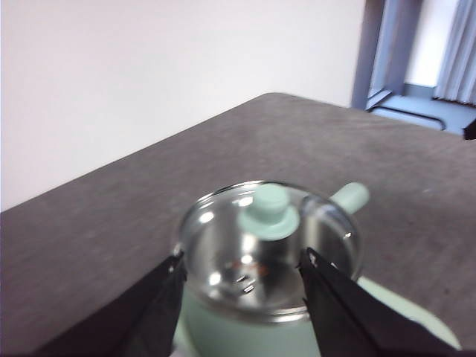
(1) How far left/right must the TCP travel to sit in line with the mint-green knob at (270, 219) (metres)?
Solution: Right: 0.020 m.
(2) How long is a straight line from the fingertips to the lid at (245, 232) (metres)?
Solution: 0.156 m.
(3) Along the gripper's pointing direction, how far is the fingertip plane from the mint-green knob at (270, 219) (metres)?
Solution: 0.137 m.
